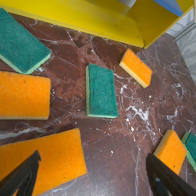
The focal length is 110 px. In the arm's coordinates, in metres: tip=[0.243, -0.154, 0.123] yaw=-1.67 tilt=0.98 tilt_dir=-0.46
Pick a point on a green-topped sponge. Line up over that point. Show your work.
Green-topped sponge: pixel (7, 38)
Spot straight below the gripper: (62, 156)
Error right in the picture ≈ -0.116 m
Error up in the picture ≈ 0.180 m
Picture right, in the arm's axes = (cos(yaw), sin(yaw)) = (cos(-1.67), sin(-1.67)) = (-0.099, -0.995)
Picture up, in the arm's axes = (-sin(yaw), cos(yaw)) = (0.995, -0.099)
Move = error right × picture right + error up × picture up = -0.116 × (-0.099, -0.995) + 0.180 × (0.995, -0.099) = (0.191, 0.098) m
New position = tip + move = (0.243, -0.154) + (0.191, 0.098) = (0.434, -0.056) m
Length of the move = √(0.191² + 0.098²) = 0.215 m
Lined up before moving (within 0.02 m)? 0.215 ≥ 0.02, so no
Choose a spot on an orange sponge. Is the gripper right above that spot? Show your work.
Orange sponge: pixel (44, 157)
Spot straight below the gripper: (62, 156)
Error right in the picture ≈ -0.026 m
Error up in the picture ≈ 0.000 m
Picture right, in the arm's axes = (cos(yaw), sin(yaw)) = (cos(-1.67), sin(-1.67)) = (-0.099, -0.995)
Picture up, in the arm's axes = (-sin(yaw), cos(yaw)) = (0.995, -0.099)
Move = error right × picture right + error up × picture up = -0.026 × (-0.099, -0.995) + 0.000 × (0.995, -0.099) = (0.003, 0.026) m
New position = tip + move = (0.243, -0.154) + (0.003, 0.026) = (0.246, -0.128) m
Length of the move = √(0.003² + 0.026²) = 0.026 m
Lined up (within 0.02 m)? 0.026 ≥ 0.02, so no
